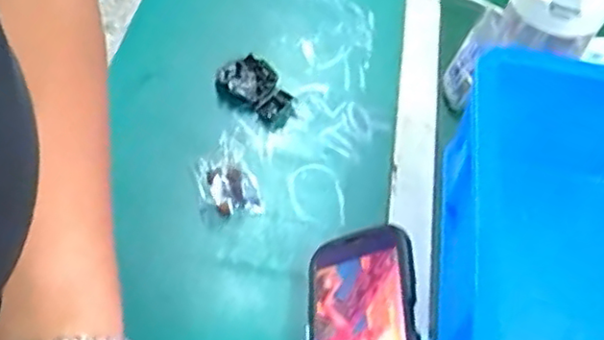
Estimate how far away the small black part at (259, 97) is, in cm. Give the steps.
Edges: (222, 67), (293, 114)
Actual span ≈ 8.6 cm
Apparent span = √((293 − 222)² + (114 − 67)²) = 85 px
Focal length ≈ 640 px
Depth = focal length × actual span / apparent span = 640 × 8.6 / 85 = 64.8 cm
